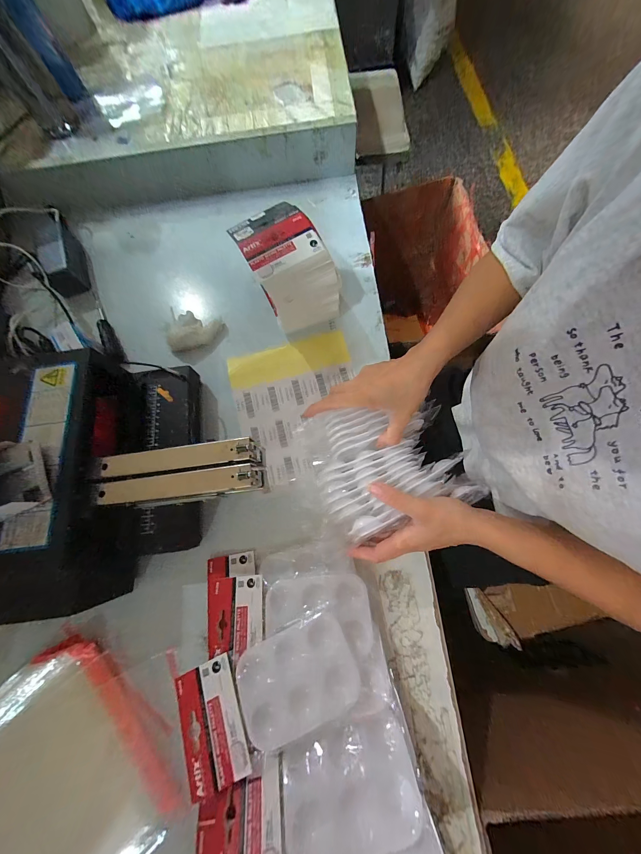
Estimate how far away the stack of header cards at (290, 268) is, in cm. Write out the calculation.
Edges: (263, 211), (326, 324)
Real size ≈ 20.2 cm
Size in the image = sqrt((326 - 263)^2 + (324 - 211)^2) = 129 px
Focal length ≈ 280 px
Distance = focal length * real size / size in the image = 280 * 20.2 / 129 = 43.8 cm
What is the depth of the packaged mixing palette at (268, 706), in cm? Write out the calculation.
Edges: (183, 748), (355, 658)
Real size ≈ 20.7 cm
Size in the image = sqrt((355 - 183)^2 + (748 - 658)^2) = 194 px
Distance = focal length * real size / size in the image = 280 * 20.7 / 194 = 29.9 cm
